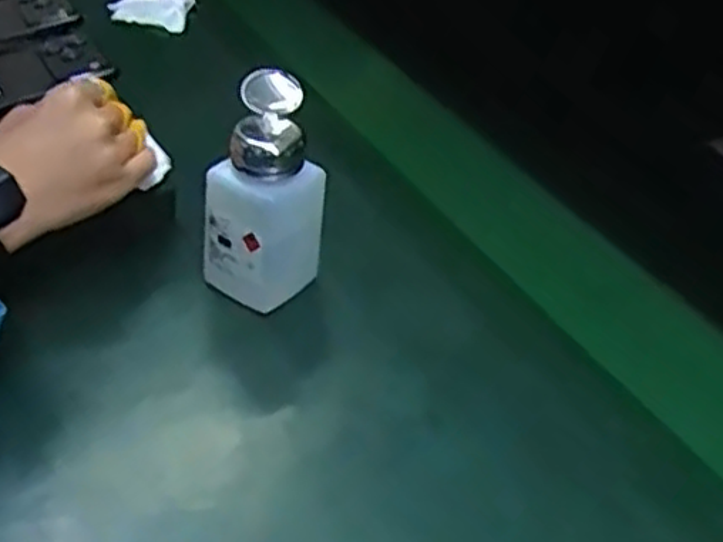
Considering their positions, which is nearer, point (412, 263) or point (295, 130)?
point (295, 130)

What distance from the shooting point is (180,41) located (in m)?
0.811

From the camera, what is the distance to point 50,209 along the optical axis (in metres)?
0.480

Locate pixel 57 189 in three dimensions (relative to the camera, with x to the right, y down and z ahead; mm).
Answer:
(-166, -44, 478)

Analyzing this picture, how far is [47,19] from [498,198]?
0.379 meters

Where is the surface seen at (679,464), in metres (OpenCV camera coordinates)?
(0.161, 0.099, 0.467)

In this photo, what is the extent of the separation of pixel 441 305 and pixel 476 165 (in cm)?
18.3

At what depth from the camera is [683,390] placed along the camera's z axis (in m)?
0.544

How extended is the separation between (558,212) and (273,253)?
27.6cm

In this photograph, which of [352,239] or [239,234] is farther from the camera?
[352,239]

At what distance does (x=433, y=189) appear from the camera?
0.604 m

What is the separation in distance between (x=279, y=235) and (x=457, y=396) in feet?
0.430

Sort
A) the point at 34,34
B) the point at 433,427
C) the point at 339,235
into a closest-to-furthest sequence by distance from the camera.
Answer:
1. the point at 433,427
2. the point at 339,235
3. the point at 34,34

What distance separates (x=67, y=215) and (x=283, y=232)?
12.3 cm

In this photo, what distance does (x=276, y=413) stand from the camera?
1.528ft

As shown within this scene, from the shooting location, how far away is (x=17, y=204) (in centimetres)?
41.8

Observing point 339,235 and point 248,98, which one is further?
point 339,235

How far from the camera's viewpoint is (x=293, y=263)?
1.674 ft

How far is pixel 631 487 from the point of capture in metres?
0.447

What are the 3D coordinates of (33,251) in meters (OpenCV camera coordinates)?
(-0.181, -0.011, 0.483)

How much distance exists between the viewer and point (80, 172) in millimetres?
487

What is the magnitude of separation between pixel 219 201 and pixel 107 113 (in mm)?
87

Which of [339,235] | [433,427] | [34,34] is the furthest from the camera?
[34,34]
